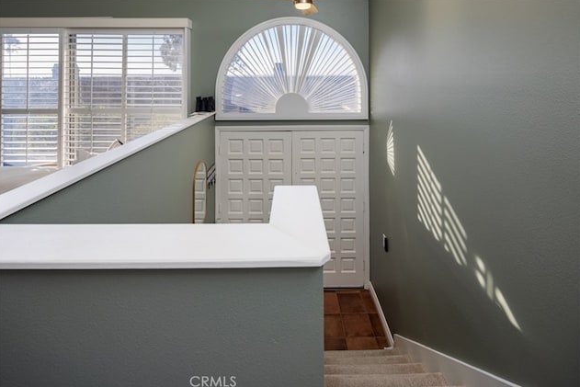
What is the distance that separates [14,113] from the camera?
4.84 meters

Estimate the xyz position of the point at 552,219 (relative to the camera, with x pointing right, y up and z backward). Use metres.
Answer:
(0.90, -0.09, -1.42)

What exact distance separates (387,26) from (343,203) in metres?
2.10

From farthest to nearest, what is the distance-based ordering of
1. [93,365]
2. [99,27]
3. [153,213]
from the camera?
1. [99,27]
2. [153,213]
3. [93,365]

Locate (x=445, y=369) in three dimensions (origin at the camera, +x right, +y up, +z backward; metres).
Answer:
(0.91, -1.03, -2.42)

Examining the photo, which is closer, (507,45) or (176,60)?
(507,45)

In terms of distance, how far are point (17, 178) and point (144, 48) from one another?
3.07 m

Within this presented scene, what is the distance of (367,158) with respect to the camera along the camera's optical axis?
5.04 m

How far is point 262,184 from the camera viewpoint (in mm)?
5082

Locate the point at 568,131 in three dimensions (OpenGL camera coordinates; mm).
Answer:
(895, 198, -1331)

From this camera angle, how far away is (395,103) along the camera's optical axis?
3630mm

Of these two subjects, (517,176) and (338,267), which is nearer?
(517,176)

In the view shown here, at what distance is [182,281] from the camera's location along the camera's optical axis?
765 mm

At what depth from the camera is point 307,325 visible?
78 cm

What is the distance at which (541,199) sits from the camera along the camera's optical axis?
1477mm

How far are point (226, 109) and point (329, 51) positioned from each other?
1.41m

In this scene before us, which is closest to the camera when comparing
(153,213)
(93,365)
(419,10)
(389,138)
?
(93,365)

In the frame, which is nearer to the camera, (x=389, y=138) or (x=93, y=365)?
(x=93, y=365)

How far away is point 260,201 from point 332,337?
1827 millimetres

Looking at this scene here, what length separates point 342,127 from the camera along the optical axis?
16.4 feet

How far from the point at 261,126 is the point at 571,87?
3.92 m

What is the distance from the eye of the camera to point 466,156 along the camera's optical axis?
2.11 metres

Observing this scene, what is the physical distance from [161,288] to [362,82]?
454cm
